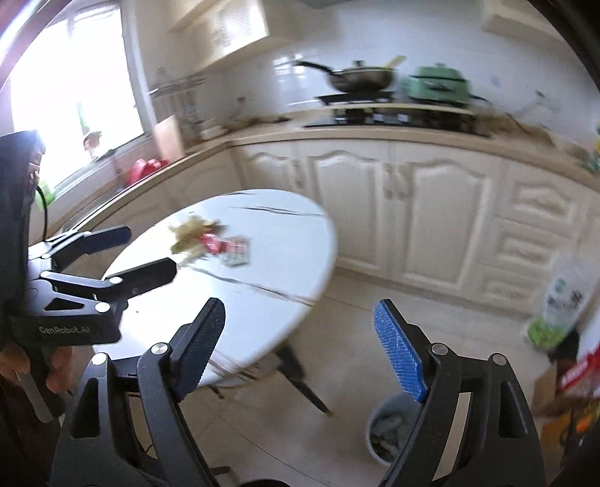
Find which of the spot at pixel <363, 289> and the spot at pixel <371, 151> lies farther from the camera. spot at pixel <363, 289>
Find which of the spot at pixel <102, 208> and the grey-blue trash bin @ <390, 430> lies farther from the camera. spot at pixel <102, 208>
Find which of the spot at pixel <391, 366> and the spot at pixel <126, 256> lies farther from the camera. spot at pixel <391, 366>
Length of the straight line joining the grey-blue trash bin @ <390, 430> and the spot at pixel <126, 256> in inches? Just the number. 37.9
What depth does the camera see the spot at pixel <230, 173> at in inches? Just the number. 45.0
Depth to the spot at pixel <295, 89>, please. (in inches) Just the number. 50.6
